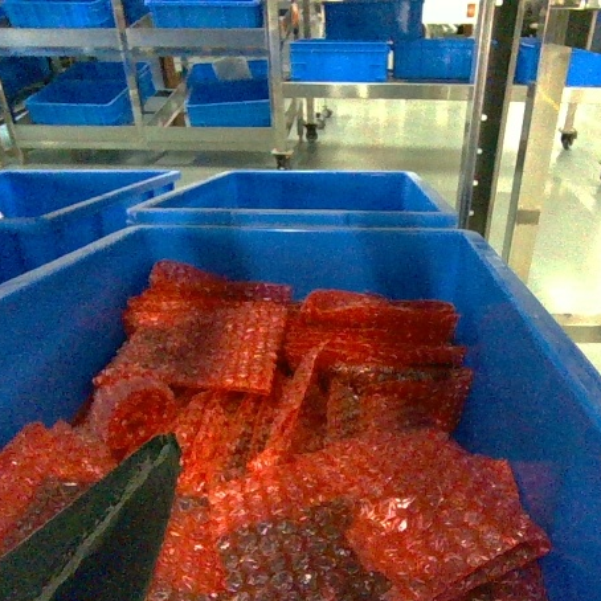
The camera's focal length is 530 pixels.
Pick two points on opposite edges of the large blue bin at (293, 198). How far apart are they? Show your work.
Actual size: about 35.3 cm
Opposite edges: (157, 197), (444, 200)
Apparent size = sqrt((444 - 157)^2 + (200 - 197)^2) = 287 px
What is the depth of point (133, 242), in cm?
50.8
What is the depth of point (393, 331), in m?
0.453
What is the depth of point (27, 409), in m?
0.353
